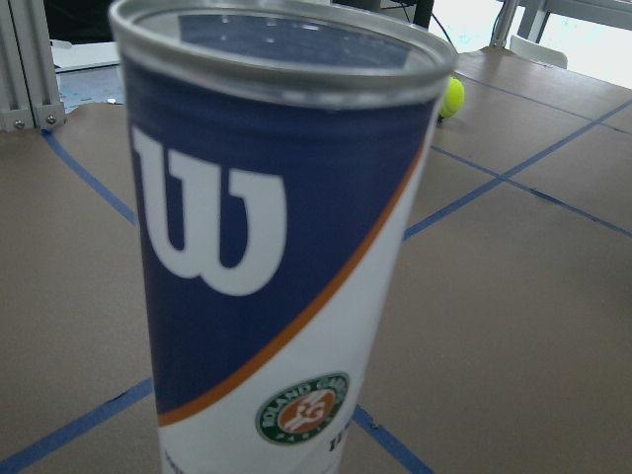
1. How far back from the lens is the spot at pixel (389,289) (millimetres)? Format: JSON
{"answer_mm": 364}
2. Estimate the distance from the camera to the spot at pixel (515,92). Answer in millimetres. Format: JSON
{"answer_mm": 910}
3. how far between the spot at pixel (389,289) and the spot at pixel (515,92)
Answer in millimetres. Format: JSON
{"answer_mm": 723}
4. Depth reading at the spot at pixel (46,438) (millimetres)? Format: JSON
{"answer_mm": 233}
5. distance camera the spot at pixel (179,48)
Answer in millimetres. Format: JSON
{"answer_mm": 76}
